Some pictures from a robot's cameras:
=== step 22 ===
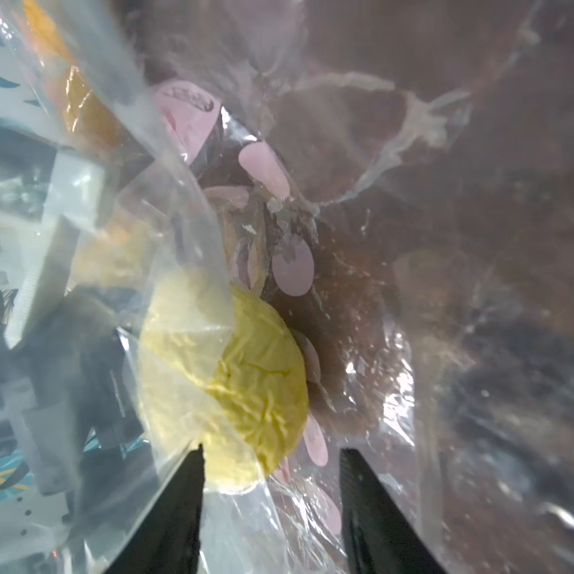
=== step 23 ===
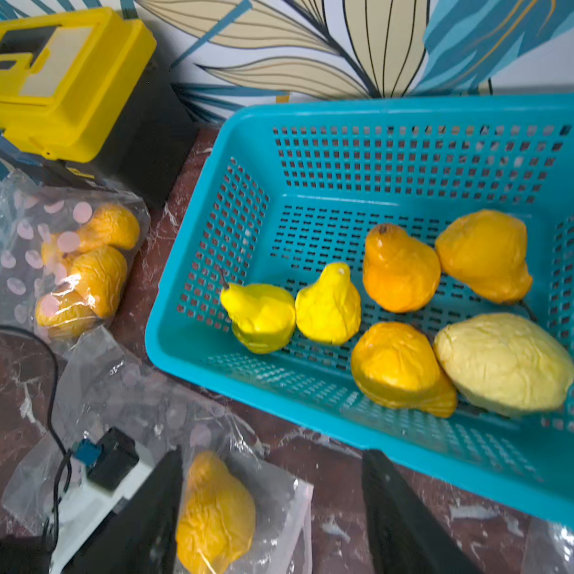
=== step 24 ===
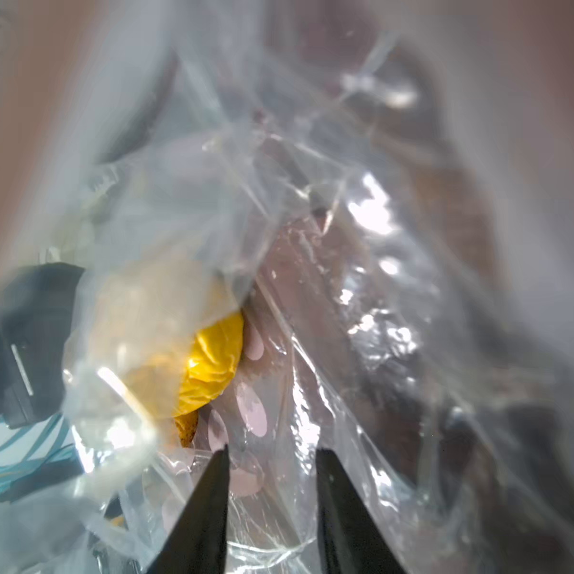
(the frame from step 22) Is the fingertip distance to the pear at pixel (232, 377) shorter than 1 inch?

no

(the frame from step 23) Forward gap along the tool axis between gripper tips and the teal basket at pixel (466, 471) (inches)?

approx. 2.3 inches

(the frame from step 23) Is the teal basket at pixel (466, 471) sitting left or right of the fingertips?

right

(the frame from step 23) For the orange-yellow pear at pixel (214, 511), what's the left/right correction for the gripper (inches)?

1.9 inches to the left

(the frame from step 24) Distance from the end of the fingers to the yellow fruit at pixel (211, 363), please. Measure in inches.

approx. 2.0 inches

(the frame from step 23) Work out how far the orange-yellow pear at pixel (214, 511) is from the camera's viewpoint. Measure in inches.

approx. 10.8 inches

